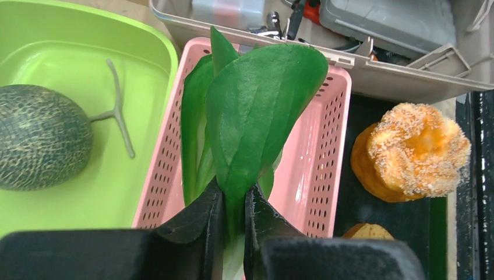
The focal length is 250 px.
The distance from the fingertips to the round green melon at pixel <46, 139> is 224 millimeters.
